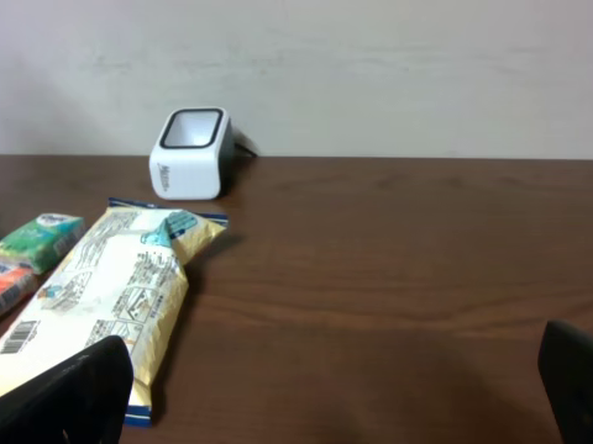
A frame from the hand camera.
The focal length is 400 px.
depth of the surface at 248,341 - 31.9 cm
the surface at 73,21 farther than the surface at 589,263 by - 21.9 cm
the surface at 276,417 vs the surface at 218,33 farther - The surface at 218,33
